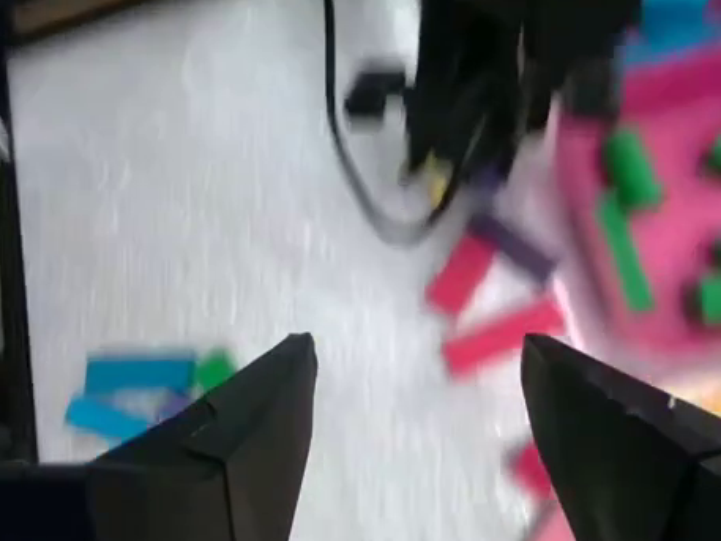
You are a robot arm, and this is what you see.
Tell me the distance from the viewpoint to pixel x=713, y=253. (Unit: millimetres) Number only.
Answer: 370
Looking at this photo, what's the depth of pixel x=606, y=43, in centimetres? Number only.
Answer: 22.8
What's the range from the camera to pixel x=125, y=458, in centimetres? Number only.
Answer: 5.8
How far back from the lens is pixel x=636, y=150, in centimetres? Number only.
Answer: 37.1
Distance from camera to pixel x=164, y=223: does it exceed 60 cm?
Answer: no
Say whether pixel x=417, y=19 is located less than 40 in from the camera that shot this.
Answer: yes
